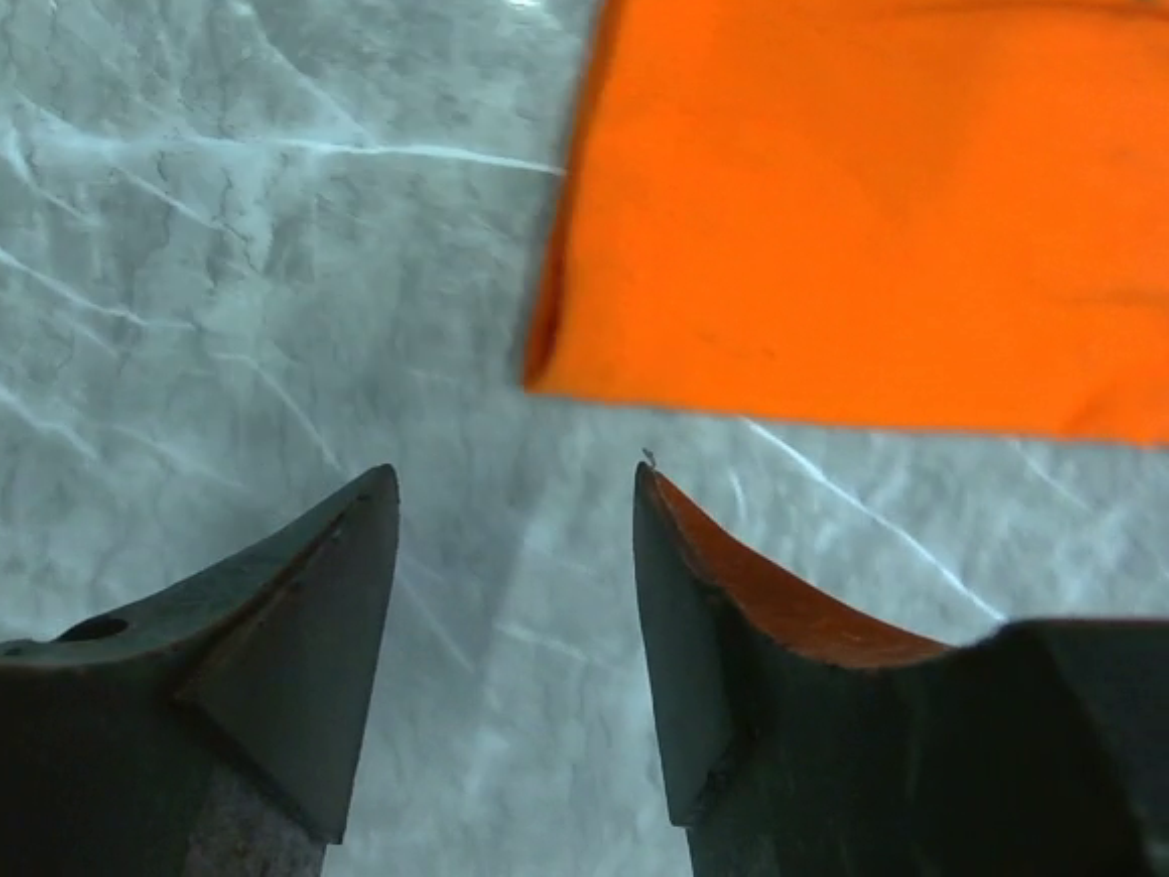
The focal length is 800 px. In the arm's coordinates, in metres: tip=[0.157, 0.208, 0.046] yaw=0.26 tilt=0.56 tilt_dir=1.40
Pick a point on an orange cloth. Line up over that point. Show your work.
Orange cloth: pixel (867, 196)
Where the gripper would land: (482, 423)
Gap right in the picture ≈ 0.088 m
Gap up in the picture ≈ 0.048 m
Picture right, in the arm's axes = (cos(yaw), sin(yaw)) = (cos(0.26), sin(0.26)) = (0.966, 0.257)
Picture up, in the arm's axes = (-sin(yaw), cos(yaw)) = (-0.257, 0.966)
Move = gap right × picture right + gap up × picture up = 0.088 × (0.966, 0.257) + 0.048 × (-0.257, 0.966) = (0.073, 0.069) m
New position = tip + move = (0.157, 0.208) + (0.073, 0.069) = (0.230, 0.277) m
Distance to move = √(0.073² + 0.069²) = 0.100 m
Lined up already (within 0.02 m)? 0.100 ≥ 0.02, so no
